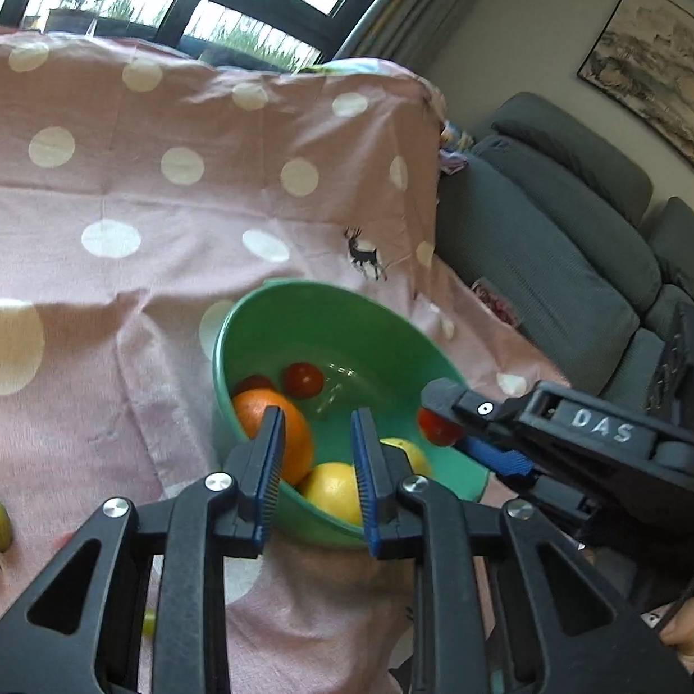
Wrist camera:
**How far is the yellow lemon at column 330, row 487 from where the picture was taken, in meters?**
Approximately 0.177 metres.

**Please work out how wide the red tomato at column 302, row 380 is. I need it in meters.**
0.034 metres, roughly.

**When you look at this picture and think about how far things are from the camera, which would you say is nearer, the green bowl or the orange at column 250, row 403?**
The orange, by the look of it.

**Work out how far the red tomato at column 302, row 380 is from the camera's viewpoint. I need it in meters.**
The camera is 0.266 metres from the red tomato at column 302, row 380.

